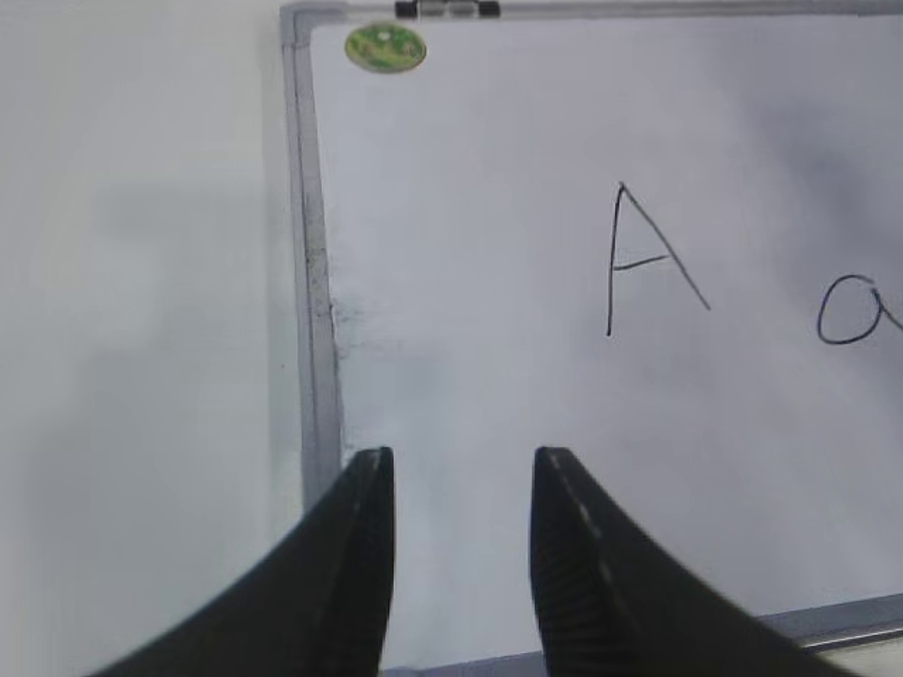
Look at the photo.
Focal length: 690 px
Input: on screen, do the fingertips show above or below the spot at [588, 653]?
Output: above
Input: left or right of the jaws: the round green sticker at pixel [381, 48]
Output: left
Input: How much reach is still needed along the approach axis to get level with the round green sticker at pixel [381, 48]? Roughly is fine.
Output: 0.41 m
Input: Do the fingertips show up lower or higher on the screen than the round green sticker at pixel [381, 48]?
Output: lower
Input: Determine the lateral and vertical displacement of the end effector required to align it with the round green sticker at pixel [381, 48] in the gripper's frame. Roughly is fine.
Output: left: 0.05 m, up: 0.07 m
